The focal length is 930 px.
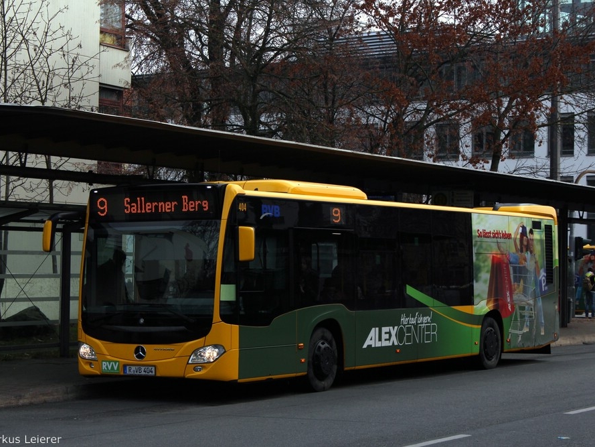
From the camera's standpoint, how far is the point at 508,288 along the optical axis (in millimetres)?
17496

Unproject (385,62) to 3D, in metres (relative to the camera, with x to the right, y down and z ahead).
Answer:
(2.99, -5.48, 31.89)

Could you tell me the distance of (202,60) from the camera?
2399 cm

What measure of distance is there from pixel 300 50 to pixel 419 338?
10649 millimetres

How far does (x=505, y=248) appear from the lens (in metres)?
17.4

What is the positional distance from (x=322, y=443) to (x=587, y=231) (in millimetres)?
53331

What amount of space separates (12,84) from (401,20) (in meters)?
12.0

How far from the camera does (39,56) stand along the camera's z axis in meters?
22.2

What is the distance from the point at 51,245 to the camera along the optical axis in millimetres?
12253

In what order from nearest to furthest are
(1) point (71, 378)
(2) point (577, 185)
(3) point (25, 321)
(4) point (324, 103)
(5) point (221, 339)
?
(5) point (221, 339) < (1) point (71, 378) < (3) point (25, 321) < (2) point (577, 185) < (4) point (324, 103)

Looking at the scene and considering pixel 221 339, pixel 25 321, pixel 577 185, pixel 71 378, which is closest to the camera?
pixel 221 339

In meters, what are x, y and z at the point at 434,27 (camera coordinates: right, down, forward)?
(4.02, -5.75, 27.48)

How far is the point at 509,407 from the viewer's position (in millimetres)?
11107

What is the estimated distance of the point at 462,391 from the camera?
42.4 ft

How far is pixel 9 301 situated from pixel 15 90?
25.1 ft

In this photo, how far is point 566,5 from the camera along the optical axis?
3152cm

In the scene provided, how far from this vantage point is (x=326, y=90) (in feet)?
84.9

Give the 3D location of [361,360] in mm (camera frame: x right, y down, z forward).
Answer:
(946, 2021, 13757)

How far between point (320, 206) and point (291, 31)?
11481mm

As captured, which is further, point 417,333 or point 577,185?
point 577,185

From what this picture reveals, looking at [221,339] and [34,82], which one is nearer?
[221,339]

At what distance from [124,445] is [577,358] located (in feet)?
43.4

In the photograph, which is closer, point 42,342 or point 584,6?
point 42,342
